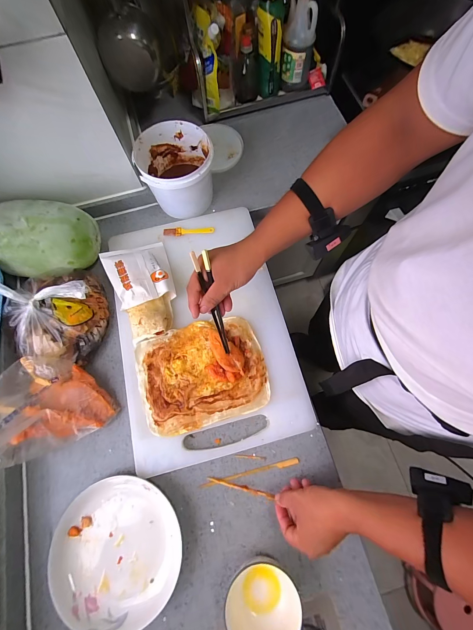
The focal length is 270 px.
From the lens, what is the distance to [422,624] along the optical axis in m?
1.083

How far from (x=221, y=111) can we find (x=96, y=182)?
1.342ft

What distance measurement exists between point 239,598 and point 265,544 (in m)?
0.082

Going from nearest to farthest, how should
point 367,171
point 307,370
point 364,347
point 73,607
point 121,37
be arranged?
point 367,171
point 364,347
point 73,607
point 121,37
point 307,370

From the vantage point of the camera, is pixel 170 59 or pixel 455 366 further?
pixel 170 59

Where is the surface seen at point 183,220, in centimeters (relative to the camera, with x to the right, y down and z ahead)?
(-13.1, -23.7, 66.6)

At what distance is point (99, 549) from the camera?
50.1 centimetres

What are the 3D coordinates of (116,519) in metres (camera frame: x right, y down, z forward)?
(-0.216, 0.368, 0.513)

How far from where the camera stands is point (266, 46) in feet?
2.152

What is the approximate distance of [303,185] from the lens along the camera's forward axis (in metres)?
0.379

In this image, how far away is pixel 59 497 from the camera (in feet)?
1.725

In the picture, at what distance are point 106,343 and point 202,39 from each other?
74.1 cm

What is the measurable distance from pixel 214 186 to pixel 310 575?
837 mm

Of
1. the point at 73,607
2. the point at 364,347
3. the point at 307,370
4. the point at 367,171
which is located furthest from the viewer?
the point at 307,370

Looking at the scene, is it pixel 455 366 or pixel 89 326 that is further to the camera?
pixel 89 326

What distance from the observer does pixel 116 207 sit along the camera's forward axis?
0.685 meters

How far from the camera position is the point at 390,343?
317 millimetres

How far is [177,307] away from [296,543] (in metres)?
0.465

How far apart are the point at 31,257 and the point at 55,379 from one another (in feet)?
0.831

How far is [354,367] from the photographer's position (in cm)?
39.9

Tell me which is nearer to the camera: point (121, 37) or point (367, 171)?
point (367, 171)

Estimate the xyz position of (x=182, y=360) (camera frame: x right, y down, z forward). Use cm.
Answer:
(-11.1, 9.1, 57.2)

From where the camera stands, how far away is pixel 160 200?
2.090 feet
